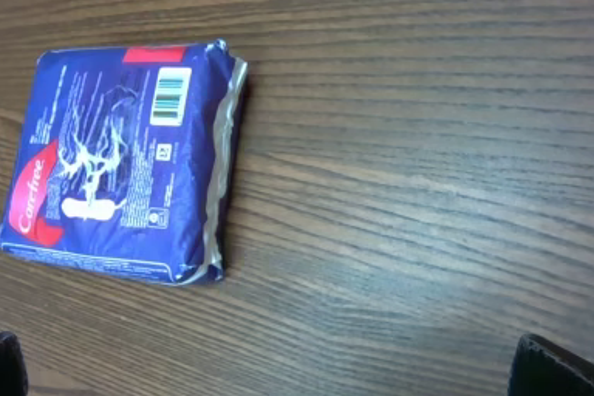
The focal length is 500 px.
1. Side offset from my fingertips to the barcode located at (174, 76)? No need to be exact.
5 centimetres left
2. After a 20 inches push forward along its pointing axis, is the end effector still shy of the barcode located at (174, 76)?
No
